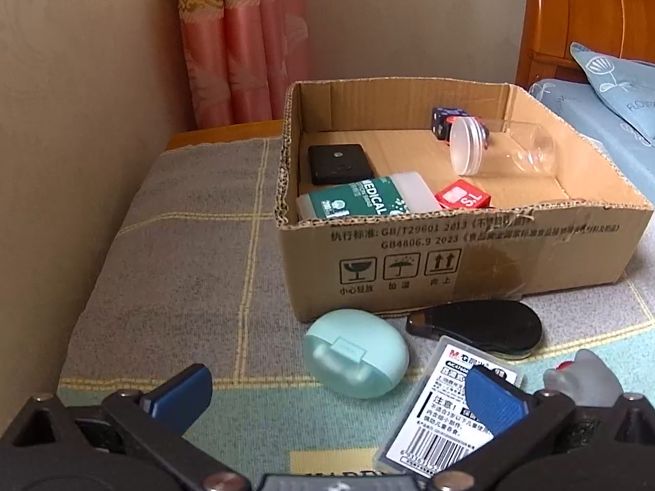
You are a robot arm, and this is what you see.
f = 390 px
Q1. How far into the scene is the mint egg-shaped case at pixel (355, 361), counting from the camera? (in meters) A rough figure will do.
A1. 0.20 m.

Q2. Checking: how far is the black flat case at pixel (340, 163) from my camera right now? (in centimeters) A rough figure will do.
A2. 32 cm.

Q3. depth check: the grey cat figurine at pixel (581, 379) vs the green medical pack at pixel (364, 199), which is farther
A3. the green medical pack

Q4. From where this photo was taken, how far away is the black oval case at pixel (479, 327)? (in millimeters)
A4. 224 mm.

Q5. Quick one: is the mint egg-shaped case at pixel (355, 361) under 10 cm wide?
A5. Yes

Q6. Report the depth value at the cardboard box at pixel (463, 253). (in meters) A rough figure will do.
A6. 0.21 m from the camera.

